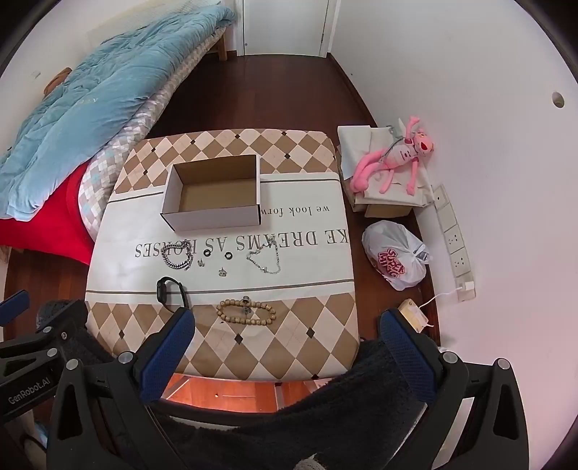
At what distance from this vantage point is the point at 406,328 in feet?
0.280

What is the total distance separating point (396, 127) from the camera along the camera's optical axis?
2.863 feet

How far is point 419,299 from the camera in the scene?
84.8 cm

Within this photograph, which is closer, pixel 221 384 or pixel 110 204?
pixel 110 204

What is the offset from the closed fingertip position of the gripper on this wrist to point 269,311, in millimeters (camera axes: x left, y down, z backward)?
(31, 74, -240)

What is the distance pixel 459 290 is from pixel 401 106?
35.33 inches

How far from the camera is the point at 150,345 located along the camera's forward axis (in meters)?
0.074

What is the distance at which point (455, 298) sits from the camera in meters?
0.647

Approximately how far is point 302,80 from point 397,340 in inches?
78.04

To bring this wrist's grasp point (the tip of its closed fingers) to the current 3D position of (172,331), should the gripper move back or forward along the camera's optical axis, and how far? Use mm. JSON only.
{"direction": "back", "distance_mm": 43}

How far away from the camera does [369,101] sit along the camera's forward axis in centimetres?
119.1

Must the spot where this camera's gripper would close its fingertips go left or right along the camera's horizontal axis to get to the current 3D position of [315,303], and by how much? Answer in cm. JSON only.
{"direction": "right", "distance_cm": 4.9}

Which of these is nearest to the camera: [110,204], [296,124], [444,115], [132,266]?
[132,266]

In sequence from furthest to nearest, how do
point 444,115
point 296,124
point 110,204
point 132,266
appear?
1. point 296,124
2. point 444,115
3. point 110,204
4. point 132,266

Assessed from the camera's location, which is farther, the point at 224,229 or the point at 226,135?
the point at 226,135

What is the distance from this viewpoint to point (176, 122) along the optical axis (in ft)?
3.931

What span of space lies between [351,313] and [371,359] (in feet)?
0.304

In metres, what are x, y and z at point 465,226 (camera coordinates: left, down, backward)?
(-0.629, -0.068, -0.597)

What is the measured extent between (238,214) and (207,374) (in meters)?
0.290

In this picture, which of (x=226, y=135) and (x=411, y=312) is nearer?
(x=226, y=135)

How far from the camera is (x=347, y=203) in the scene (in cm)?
100.7

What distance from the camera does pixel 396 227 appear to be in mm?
818

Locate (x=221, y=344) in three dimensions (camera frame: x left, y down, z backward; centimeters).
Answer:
(11.2, 16.7, -34.4)

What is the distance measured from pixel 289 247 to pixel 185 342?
0.331m

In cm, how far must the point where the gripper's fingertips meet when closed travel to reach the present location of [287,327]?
25.6

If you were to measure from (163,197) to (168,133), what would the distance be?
114.6 cm

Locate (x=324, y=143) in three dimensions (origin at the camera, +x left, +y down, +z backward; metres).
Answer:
(-0.097, -0.269, -0.535)
